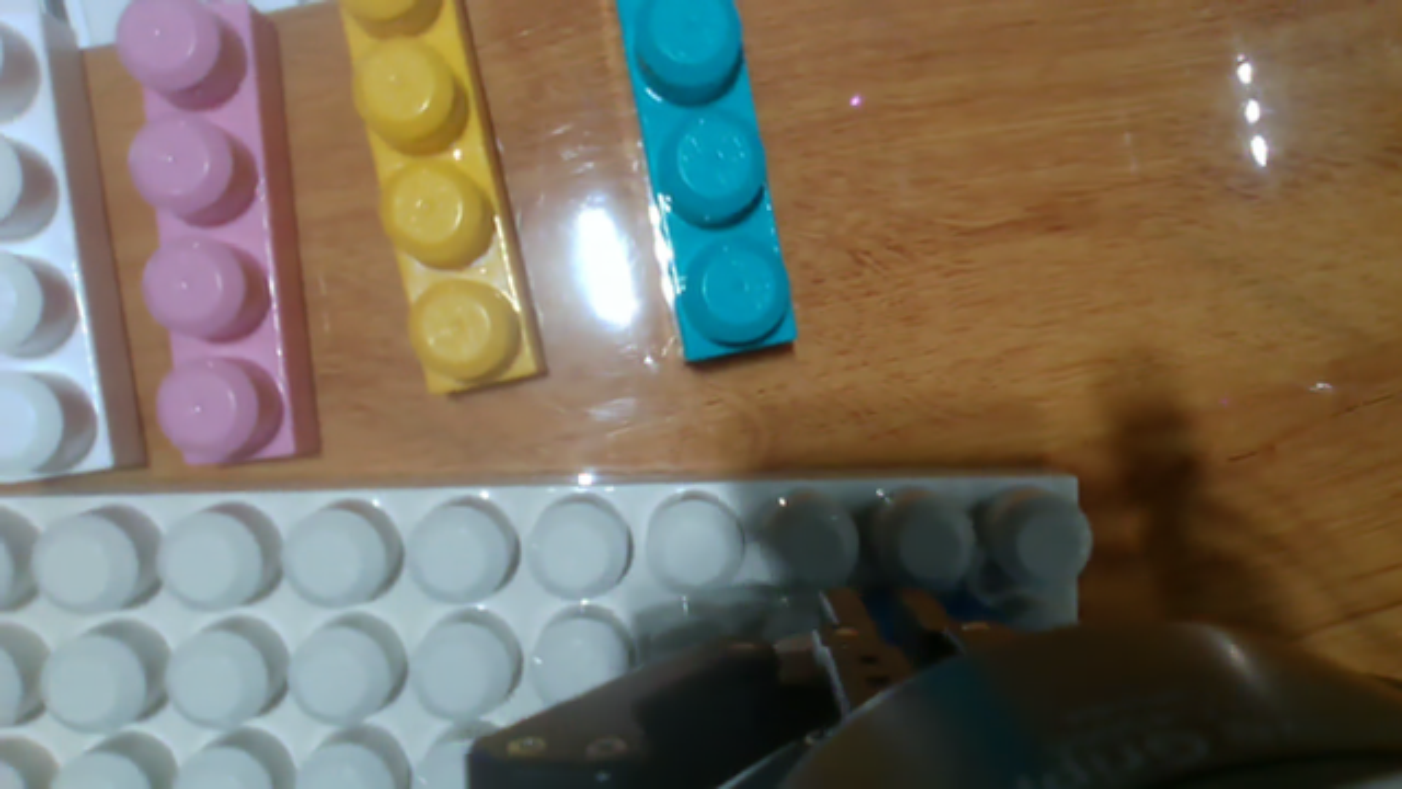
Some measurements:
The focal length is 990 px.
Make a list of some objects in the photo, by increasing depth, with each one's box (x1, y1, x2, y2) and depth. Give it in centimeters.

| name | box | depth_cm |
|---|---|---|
| blue toy brick | [618, 0, 797, 362] | 24.5 |
| pink toy brick | [116, 0, 318, 465] | 25.7 |
| yellow toy brick | [342, 0, 543, 395] | 26.0 |
| white building block baseplate | [0, 476, 1089, 789] | 26.5 |
| white toy brick | [0, 0, 145, 484] | 26.9 |

